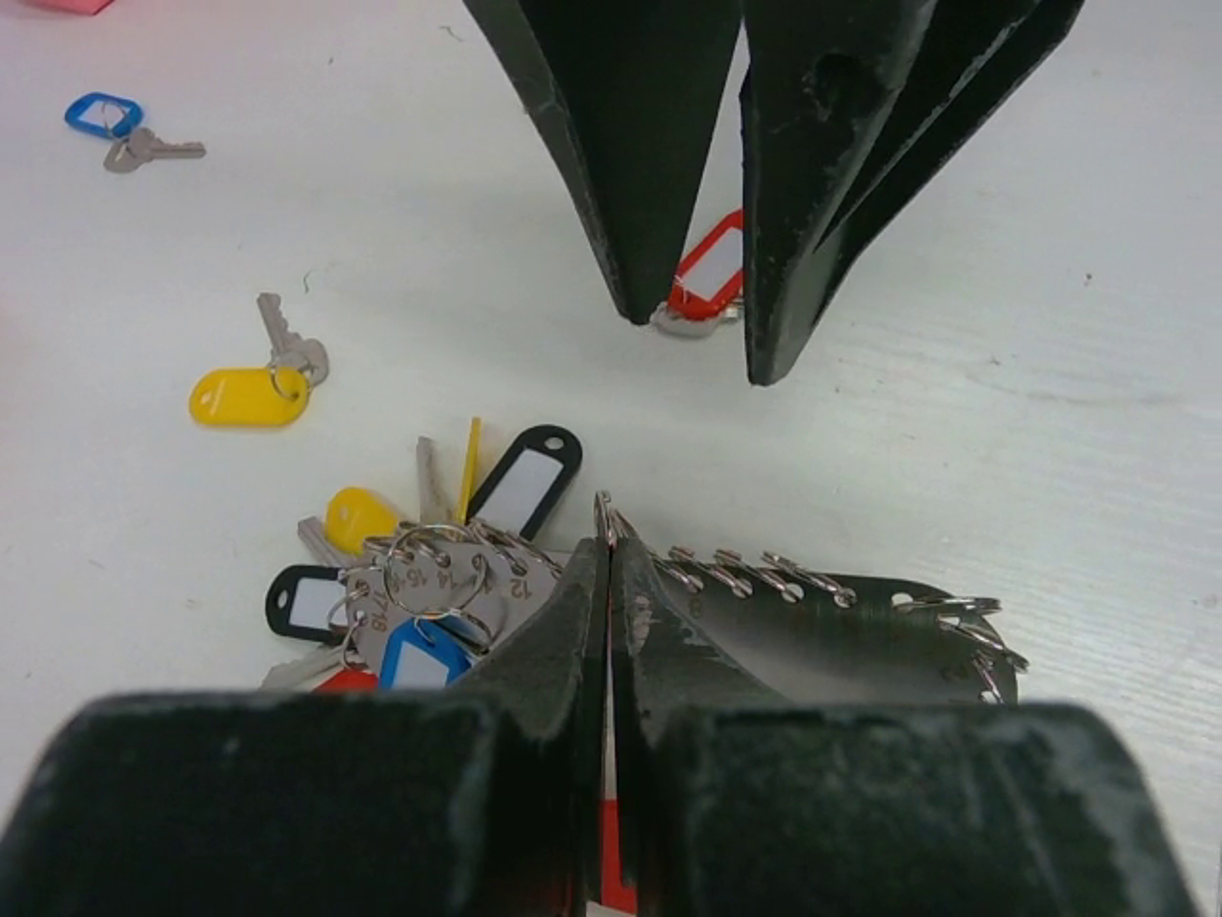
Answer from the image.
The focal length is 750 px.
(1) A lid slides in horizontally and hides the yellow-tagged key near (231, 396) only after hiding the red tag near (707, 287). From which side of the image does it enter: right or left?
1: left
2: right
Solution: 2
(2) Suppose the yellow-tagged key near (231, 396) and a cup placed at the exact middle of the image trade positions. Which way does the yellow-tagged key near (231, 396) travel, right or left?
1: right
2: left
Solution: 1
